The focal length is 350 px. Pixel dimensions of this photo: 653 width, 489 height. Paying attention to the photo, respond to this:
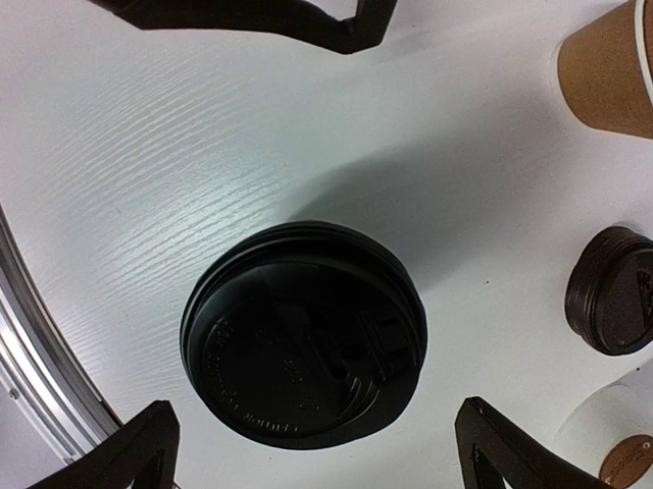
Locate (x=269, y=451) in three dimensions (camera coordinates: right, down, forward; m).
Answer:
(-0.040, 0.167, 0.248)

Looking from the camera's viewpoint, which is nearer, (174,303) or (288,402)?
(288,402)

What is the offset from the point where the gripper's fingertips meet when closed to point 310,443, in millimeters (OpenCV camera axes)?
(-3, 22, 23)

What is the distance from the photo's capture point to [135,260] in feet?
0.68

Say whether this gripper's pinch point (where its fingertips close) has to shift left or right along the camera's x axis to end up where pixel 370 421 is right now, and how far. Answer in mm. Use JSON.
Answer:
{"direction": "right", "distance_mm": 19}

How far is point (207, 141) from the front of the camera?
187 mm

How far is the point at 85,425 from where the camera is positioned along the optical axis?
0.24 m

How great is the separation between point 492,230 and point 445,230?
32 mm

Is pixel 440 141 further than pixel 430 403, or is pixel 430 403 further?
pixel 430 403

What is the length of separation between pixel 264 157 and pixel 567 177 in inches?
7.69

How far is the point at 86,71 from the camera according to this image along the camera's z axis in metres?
0.17

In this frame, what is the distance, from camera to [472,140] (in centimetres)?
18.6

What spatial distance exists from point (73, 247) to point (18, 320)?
0.328ft

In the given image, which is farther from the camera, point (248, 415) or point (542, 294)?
point (542, 294)

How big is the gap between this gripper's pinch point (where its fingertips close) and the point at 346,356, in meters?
0.02

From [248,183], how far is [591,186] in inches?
9.02

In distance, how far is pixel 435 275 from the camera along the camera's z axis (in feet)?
0.68

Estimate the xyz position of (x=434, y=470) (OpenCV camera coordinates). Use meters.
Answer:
(0.102, 0.200, 0.256)

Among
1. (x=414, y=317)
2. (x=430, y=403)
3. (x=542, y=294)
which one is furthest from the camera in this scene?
(x=430, y=403)

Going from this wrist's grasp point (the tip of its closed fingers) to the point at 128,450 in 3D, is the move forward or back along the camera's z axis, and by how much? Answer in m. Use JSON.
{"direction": "back", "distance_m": 0.028}

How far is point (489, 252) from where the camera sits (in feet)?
0.67

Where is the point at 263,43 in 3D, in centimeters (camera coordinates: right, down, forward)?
(-3.1, -11.3, 17.3)

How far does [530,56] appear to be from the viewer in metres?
0.17

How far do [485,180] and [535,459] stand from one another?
169mm

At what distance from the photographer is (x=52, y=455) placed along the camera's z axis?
9.71 inches

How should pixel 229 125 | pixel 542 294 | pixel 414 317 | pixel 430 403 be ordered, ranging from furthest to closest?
pixel 430 403 > pixel 542 294 > pixel 229 125 > pixel 414 317

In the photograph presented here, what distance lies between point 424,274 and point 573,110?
0.14 m
